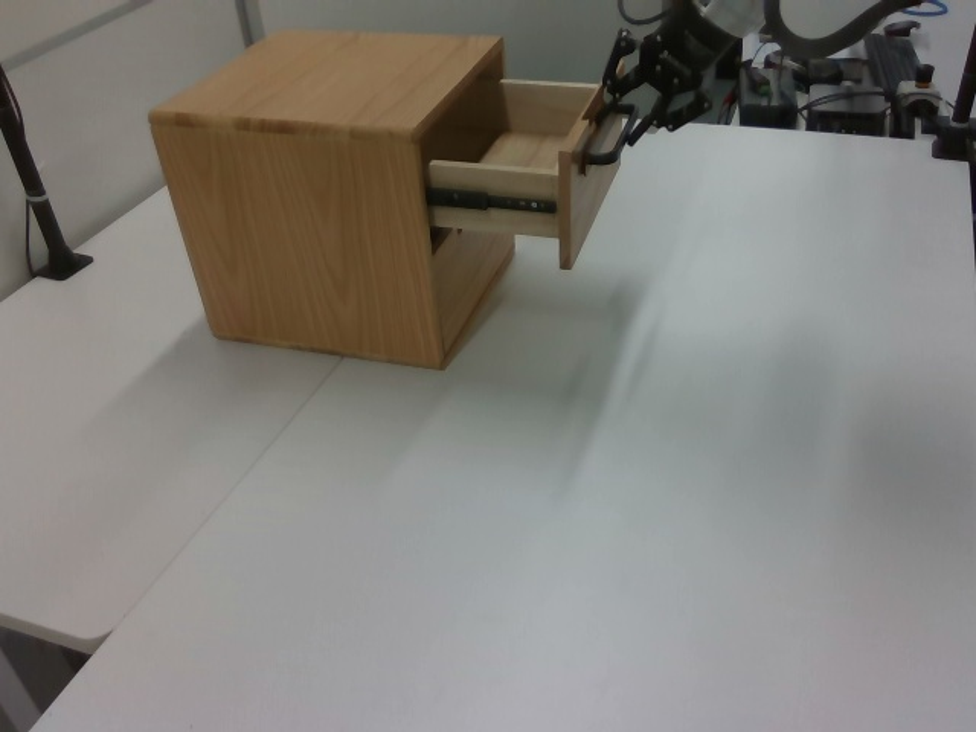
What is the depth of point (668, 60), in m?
1.055
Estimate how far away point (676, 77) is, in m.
1.061
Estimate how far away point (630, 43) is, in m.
1.056
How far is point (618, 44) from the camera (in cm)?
105.2
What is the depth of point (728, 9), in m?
0.974
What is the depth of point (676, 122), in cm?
110.4
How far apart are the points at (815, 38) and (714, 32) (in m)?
0.169
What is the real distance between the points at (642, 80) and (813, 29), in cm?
24.5
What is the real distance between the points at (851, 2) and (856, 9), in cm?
0.8
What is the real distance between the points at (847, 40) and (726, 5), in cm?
15.7
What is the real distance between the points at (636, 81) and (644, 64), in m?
0.020
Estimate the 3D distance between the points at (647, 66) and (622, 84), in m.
0.046
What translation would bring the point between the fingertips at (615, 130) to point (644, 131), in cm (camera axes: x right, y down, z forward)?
3.3, 0.6, -1.7
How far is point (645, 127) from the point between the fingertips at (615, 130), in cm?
4.0
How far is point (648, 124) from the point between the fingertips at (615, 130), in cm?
4.4
